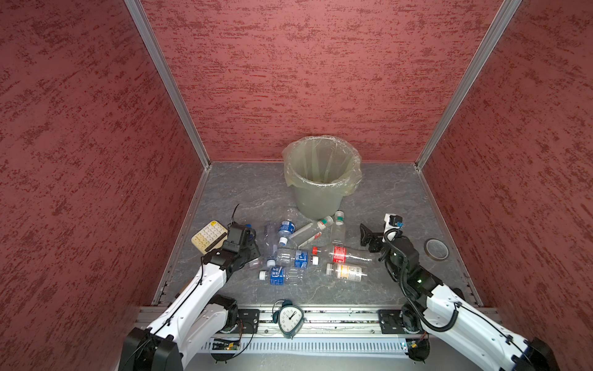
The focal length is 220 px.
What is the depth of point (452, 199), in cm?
100.7
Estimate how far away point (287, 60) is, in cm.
84.2
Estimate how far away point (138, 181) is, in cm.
76.2
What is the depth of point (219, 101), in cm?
99.3
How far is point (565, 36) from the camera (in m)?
0.577
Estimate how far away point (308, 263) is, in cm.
84.3
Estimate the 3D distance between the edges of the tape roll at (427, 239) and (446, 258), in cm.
9.7
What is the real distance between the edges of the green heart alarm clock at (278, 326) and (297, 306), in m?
0.084
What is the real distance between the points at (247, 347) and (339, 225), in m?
0.543
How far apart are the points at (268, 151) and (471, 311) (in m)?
1.020
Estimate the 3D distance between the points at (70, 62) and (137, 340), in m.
0.651
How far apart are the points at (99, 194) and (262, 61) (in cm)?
68.2
